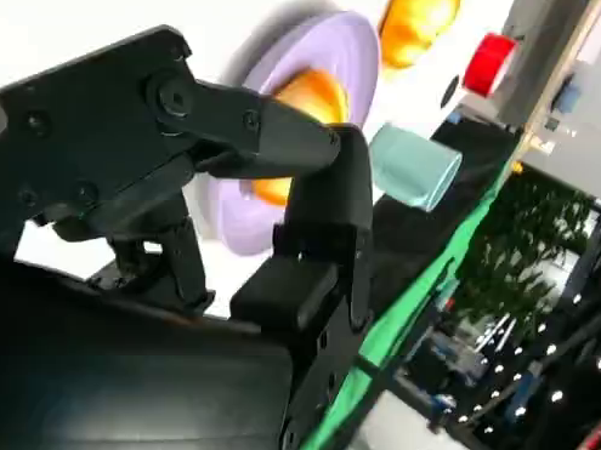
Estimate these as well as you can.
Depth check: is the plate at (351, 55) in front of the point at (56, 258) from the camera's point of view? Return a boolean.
false
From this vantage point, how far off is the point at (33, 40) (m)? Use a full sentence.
The z-distance from the camera to the point at (33, 40) is 0.18 metres.
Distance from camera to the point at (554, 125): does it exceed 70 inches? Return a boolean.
true
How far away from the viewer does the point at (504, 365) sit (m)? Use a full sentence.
The camera is separated from the point at (504, 365) by 4.92 metres.
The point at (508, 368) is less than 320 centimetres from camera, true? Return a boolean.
false
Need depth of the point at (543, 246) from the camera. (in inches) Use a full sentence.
Looking through the camera, the point at (543, 246) is about 158 inches away.
